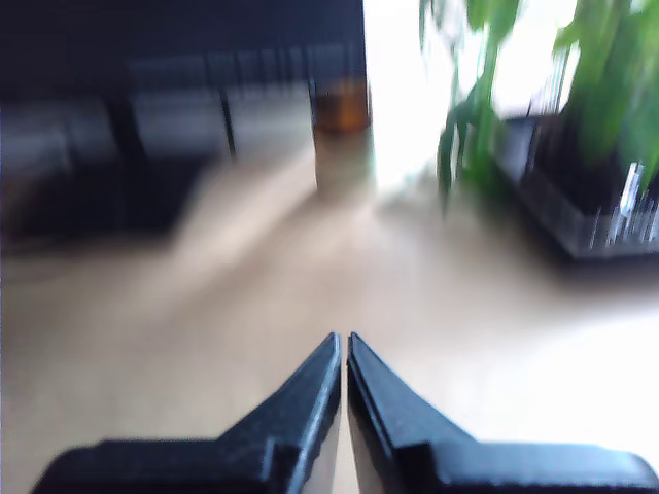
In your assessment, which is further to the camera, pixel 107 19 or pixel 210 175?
pixel 210 175

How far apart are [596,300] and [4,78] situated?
495mm

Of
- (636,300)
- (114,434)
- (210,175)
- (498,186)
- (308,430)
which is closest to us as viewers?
(308,430)

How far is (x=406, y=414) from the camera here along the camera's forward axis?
8.6 cm

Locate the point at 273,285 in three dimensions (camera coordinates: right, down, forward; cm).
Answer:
(-5.4, 3.1, 39.7)

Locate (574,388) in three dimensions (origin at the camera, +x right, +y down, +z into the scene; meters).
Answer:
(0.149, 0.087, 0.295)

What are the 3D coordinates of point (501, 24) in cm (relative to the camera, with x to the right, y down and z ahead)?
(14.8, -20.2, 41.9)

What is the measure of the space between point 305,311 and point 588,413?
0.666 feet

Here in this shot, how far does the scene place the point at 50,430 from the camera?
30.6cm

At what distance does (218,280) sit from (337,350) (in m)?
0.311

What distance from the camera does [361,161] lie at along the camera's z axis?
0.520 meters

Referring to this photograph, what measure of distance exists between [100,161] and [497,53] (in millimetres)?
499

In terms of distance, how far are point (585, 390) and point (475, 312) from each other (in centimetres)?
8.9

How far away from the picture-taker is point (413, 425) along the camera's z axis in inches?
3.24

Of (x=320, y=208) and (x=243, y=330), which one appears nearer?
(x=243, y=330)

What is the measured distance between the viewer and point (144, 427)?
11.88 inches

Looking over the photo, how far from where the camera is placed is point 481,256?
403 mm

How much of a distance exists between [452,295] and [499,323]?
4.2 cm

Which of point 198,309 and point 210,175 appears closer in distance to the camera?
point 198,309

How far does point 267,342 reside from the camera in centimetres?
34.8

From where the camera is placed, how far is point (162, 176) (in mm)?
558

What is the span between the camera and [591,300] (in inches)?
13.81

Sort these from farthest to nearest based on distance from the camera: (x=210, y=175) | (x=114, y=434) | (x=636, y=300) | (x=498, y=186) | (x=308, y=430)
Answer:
1. (x=210, y=175)
2. (x=498, y=186)
3. (x=636, y=300)
4. (x=114, y=434)
5. (x=308, y=430)
